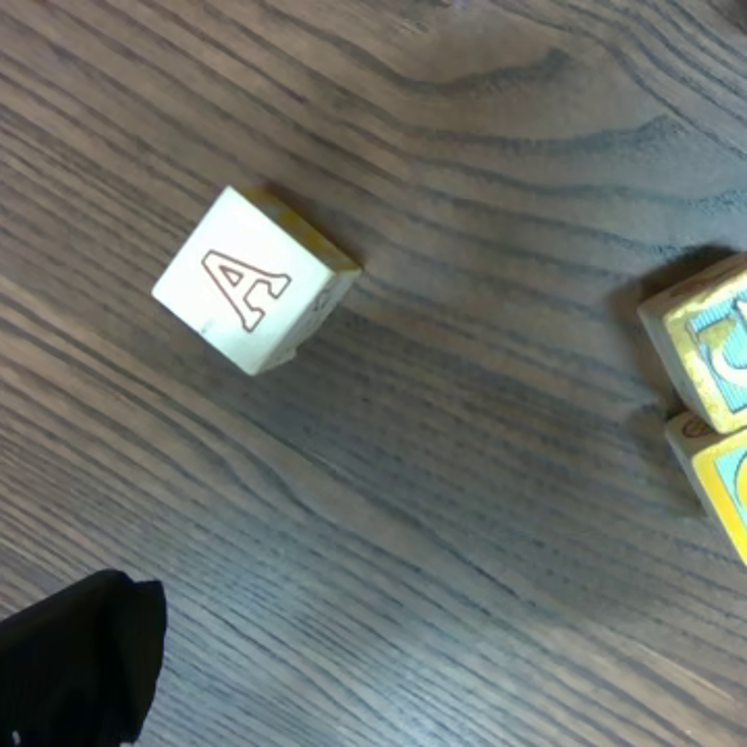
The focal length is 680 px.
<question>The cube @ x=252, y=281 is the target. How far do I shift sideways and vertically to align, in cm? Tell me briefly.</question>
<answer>About 4.6 cm left and 2.6 cm up.</answer>
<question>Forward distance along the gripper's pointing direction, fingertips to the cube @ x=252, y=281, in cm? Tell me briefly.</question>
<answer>Approx. 6.8 cm.</answer>
